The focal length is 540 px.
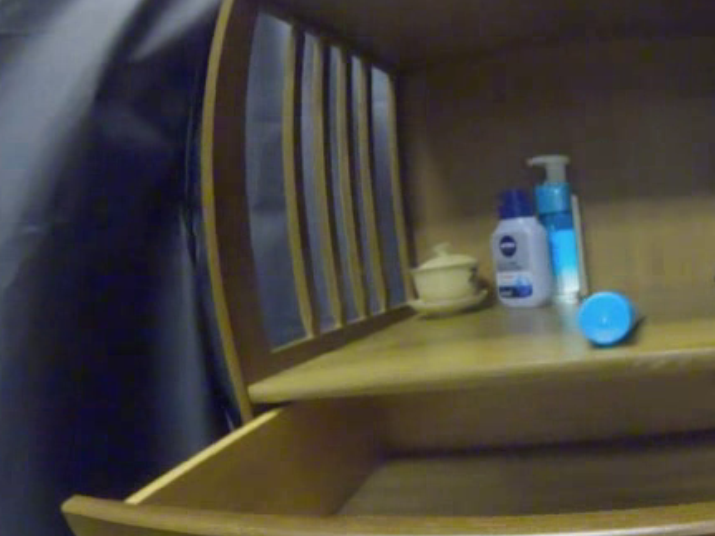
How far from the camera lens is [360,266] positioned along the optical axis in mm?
562

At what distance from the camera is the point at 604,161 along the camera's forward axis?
57.4cm

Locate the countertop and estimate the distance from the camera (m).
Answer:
(480,355), 0.325 m

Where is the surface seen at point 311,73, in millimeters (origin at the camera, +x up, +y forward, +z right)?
(230, 545, -73)

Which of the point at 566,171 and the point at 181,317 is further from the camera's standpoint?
the point at 181,317

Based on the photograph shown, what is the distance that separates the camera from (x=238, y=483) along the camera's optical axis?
296 millimetres

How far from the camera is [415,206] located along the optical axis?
688mm

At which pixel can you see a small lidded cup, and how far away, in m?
(447, 276), 0.568 m

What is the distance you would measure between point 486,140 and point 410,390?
434mm

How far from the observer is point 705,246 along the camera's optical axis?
0.518m

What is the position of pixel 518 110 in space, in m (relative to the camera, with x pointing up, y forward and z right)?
(0.223, 0.624, 0.172)

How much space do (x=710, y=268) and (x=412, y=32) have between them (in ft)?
1.536

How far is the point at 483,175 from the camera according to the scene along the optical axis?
64.4cm

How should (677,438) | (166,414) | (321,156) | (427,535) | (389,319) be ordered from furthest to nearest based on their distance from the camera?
(166,414), (389,319), (321,156), (677,438), (427,535)

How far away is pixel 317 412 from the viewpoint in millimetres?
401

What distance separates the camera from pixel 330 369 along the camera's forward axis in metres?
0.390

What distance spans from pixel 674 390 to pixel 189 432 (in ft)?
2.289

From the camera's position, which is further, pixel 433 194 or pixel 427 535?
pixel 433 194

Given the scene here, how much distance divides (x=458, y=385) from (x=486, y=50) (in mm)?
519

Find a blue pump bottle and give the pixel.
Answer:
(556, 219)
